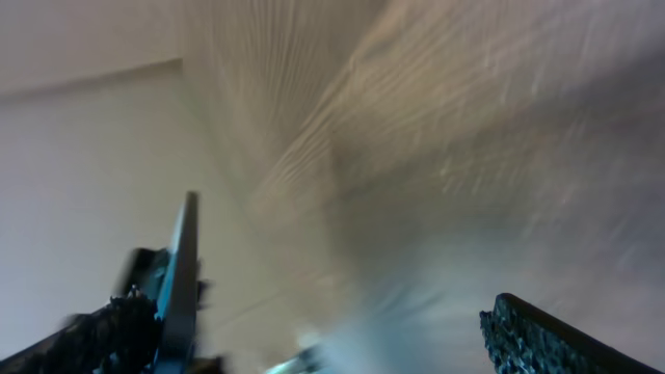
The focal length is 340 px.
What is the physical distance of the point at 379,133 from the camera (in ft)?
0.713

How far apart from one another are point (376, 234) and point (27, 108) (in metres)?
0.861

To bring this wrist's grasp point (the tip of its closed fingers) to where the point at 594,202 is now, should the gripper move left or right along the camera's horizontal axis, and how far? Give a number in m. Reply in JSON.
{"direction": "right", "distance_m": 0.095}

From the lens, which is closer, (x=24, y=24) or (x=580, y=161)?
(x=580, y=161)

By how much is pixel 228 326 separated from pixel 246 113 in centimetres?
55.1

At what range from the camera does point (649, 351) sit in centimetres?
12.4

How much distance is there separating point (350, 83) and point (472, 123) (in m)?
0.096

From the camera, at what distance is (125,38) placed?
65.3cm

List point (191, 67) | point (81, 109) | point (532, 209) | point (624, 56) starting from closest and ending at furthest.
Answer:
point (624, 56) → point (532, 209) → point (191, 67) → point (81, 109)

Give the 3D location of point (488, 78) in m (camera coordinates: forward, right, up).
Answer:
(0.136, 0.065, 0.044)

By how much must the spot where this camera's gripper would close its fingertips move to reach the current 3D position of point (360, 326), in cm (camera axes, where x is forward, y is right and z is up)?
(31.4, 3.7, -13.7)

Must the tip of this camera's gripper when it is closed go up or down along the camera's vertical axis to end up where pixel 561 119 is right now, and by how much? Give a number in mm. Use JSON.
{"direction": "up", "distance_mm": 58}

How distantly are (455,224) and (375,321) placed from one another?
0.680ft

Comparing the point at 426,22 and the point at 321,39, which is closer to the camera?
the point at 426,22

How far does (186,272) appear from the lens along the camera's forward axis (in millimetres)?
114

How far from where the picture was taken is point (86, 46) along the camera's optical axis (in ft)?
2.081

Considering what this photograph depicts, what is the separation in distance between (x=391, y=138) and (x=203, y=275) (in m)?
0.711

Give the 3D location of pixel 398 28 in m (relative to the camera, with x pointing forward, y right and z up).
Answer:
(0.168, 0.035, 0.079)

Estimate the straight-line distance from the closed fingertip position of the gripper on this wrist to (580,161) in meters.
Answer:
0.102

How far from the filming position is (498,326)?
0.091 meters

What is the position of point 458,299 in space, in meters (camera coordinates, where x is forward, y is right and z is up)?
(0.213, 0.082, -0.072)

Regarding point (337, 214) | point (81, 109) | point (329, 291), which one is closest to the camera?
point (337, 214)

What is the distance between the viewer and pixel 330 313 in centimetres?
50.2

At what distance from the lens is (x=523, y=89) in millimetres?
126

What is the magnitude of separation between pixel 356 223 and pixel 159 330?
0.221 metres

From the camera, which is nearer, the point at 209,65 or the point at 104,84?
the point at 209,65

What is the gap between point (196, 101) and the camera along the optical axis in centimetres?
84.0
